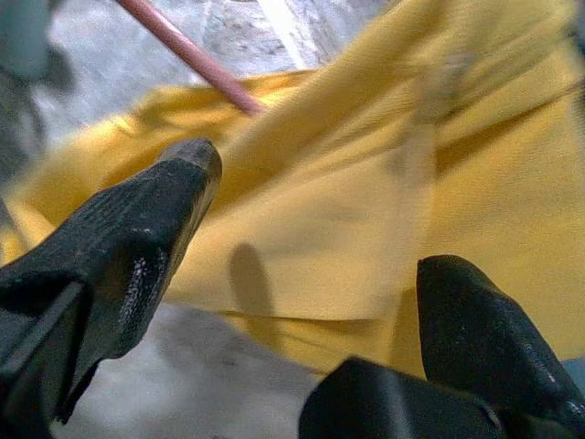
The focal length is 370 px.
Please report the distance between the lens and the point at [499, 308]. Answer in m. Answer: about 0.074 m
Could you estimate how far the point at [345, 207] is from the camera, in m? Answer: about 0.122 m
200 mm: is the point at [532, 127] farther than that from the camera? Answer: nope
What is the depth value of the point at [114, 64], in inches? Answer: about 32.5 in
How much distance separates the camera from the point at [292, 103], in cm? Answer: about 11.4 cm
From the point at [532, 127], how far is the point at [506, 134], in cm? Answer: about 0.6 cm
